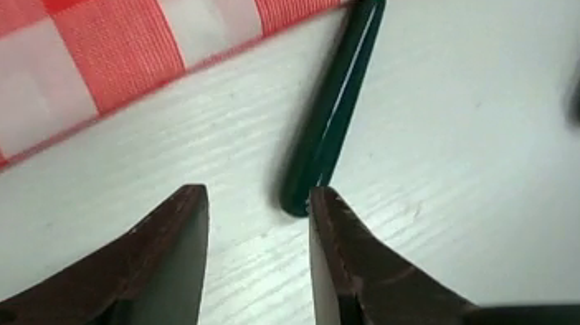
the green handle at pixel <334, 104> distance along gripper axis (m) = 0.059
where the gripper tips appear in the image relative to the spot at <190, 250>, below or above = above
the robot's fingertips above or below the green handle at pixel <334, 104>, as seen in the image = below
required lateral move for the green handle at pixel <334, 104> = right
